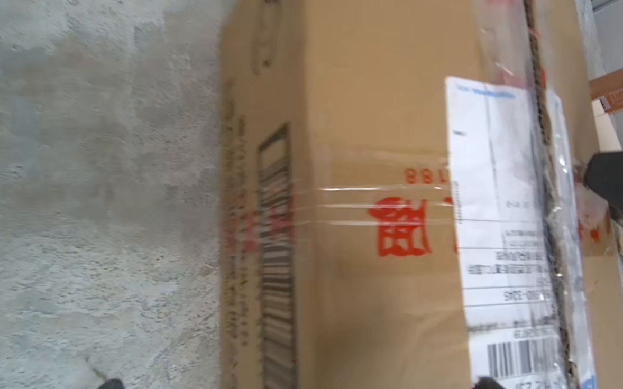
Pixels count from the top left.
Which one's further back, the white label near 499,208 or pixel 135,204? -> pixel 135,204
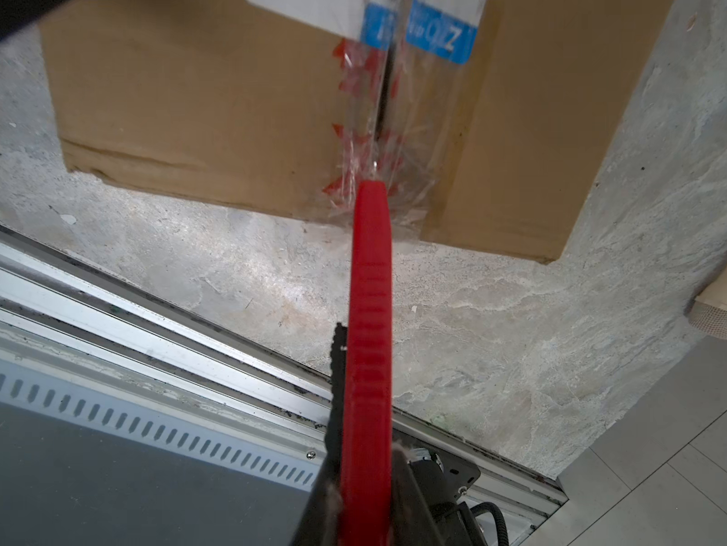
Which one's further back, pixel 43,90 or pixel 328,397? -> pixel 328,397
